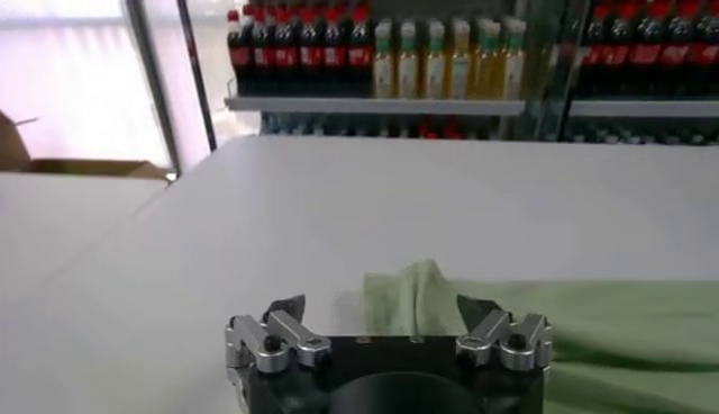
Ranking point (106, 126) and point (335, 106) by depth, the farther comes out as point (106, 126).
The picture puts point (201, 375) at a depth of 0.24 m.
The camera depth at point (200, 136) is 1.89 m.
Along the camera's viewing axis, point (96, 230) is 0.39 m out.
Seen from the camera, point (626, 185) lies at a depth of 0.45 m.
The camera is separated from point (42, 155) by 2.08 m.
